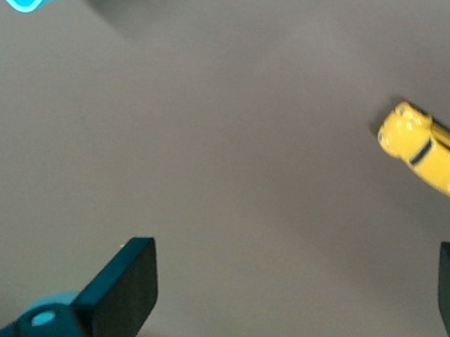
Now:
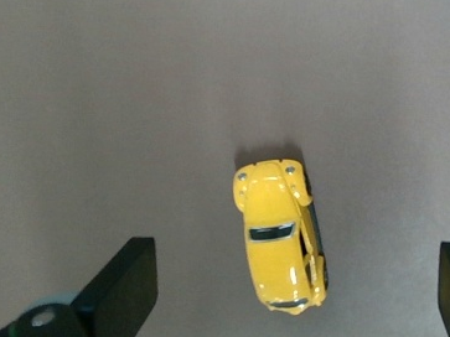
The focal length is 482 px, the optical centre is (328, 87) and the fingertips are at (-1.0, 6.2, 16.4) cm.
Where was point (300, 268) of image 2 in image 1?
out of view
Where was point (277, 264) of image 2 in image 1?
[441, 166]
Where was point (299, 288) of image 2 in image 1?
out of view
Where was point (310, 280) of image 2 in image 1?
out of view
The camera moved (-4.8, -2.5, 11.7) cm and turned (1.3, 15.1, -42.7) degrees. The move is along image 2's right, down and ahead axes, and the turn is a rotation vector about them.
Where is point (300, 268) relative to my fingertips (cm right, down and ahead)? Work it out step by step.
In image 1: out of view, so can't triangulate
Depth ≈ 30.3 cm
Right of the camera = (x − centre x) × depth ÷ focal length = (300 − 328) × 30.3 ÷ 482 = -1.8 cm
Down from the camera = (y − centre y) × depth ÷ focal length = (268 − 87) × 30.3 ÷ 482 = 11.4 cm
From the fingertips = (right, down, depth) − fingertips = (-1.8, 11.4, 30.3) − (-1.0, 6.2, 16.4) = (-0.8, 5.2, 13.9) cm
Would closing now pinch that exact spot? no
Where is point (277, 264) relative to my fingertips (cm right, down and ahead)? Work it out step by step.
In image 1: (441, 166)
Lens distortion: small
Without the rotation = (441, 166) rotated by (-1.3, -15.1, 42.7) degrees = (237, 186)
Shift in y = 186 − 264 = -78 px
Pixels from centre = 186 − 87 = 99 px
Depth = (focal length × move down − pixels from centre × move ahead) ÷ shift = (482 × (-2.5) − 99 × 11.7) ÷ (-78) = (-1205 − 1158.3) ÷ (-78) = -2363.3 ÷ (-78) = 30.3 cm
Right of the camera = (x − centre x) × depth ÷ focal length = (277 − 328) × 30.3 ÷ 482 = -3.2 cm
Down from the camera = (y − centre y) × depth ÷ focal length = (264 − 87) × 30.3 ÷ 482 = 11.1 cm
From the fingertips = (right, down, depth) − fingertips = (-3.2, 11.1, 30.3) − (-1.0, 6.2, 16.4) = (-2.2, 4.9, 13.9) cm
Would closing now pinch that exact spot? no
